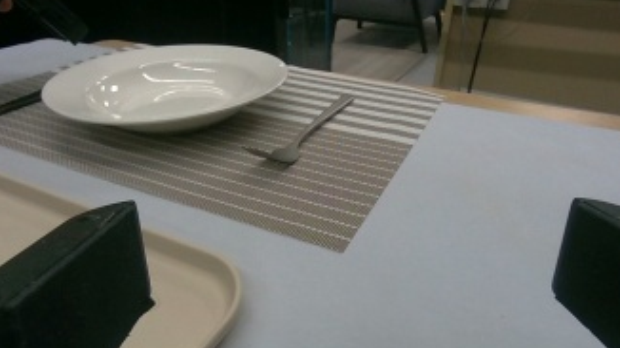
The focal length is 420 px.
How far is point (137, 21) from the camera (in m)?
1.218
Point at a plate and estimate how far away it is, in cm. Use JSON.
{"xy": [166, 84], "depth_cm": 43.2}
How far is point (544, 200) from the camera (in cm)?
28.1
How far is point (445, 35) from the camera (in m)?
1.418
